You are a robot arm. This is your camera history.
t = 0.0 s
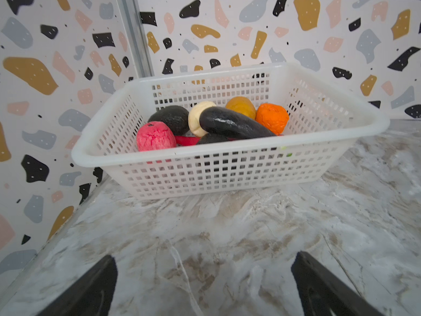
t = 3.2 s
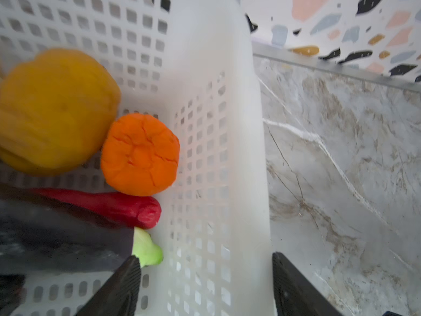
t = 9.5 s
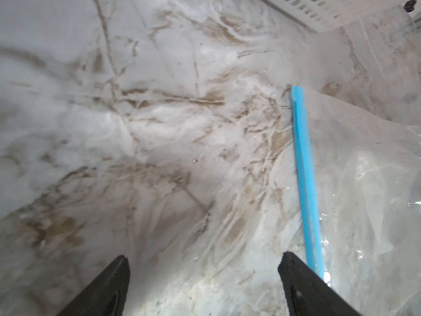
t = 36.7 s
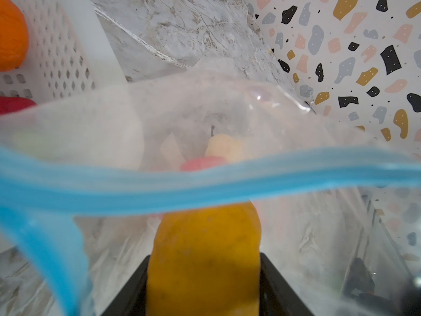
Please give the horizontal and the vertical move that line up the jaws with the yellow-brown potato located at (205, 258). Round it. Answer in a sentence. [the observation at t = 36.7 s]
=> Correction is 0 inches right and 1 inch up.
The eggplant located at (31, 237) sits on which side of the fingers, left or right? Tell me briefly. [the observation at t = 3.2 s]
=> Left, judging by the image.
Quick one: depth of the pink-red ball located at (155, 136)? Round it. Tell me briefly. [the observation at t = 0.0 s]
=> Looks like 12 inches.
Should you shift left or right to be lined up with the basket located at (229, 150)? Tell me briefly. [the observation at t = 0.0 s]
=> Right for the basket located at (229, 150).
